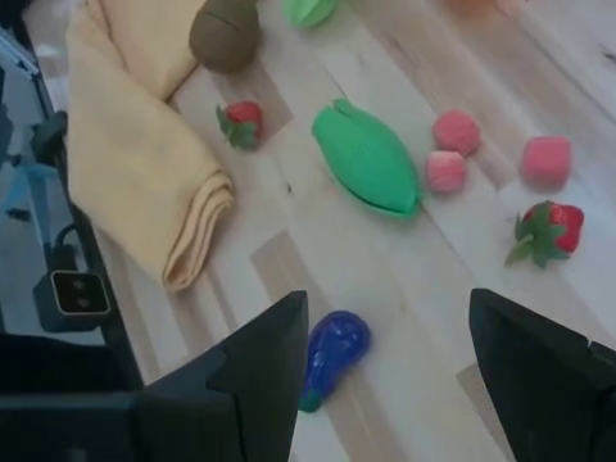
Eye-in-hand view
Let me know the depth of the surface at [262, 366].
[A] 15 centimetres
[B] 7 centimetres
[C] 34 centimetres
B
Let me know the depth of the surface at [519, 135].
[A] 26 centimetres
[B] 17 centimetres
A
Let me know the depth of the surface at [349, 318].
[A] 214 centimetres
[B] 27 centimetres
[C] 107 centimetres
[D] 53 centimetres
B
